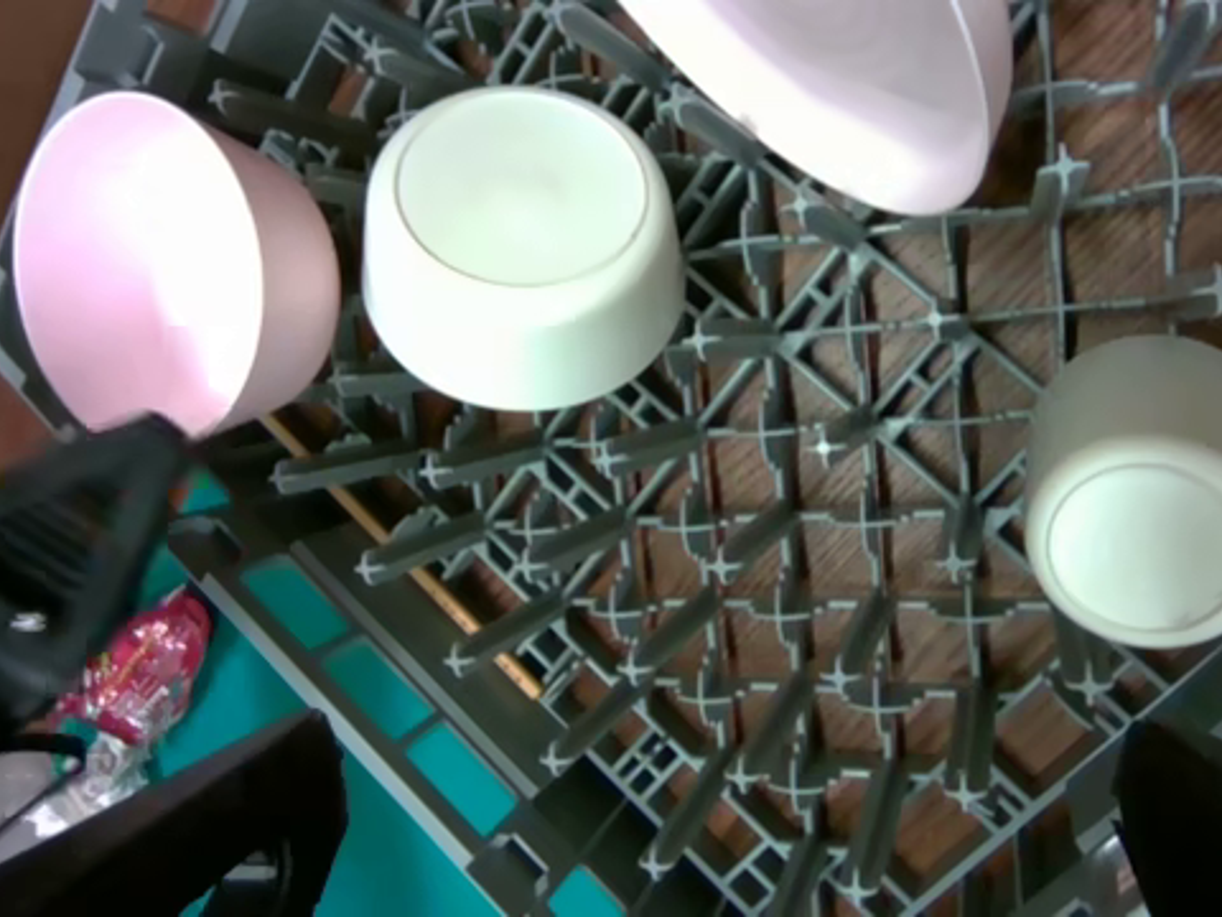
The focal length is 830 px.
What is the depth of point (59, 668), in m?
0.24
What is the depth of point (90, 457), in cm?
23.6
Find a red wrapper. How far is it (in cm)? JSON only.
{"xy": [143, 668], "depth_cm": 46.6}
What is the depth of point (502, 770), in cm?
30.6
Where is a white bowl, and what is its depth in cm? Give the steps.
Location: (166, 255)
Opposite edges: (11, 264), (337, 264)
Size in the image = 337 - 11 = 326 px
True size: about 11.2 cm
Distance from the camera = focal length * true size / size in the image = 830 * 11.2 / 326 = 28.5 cm
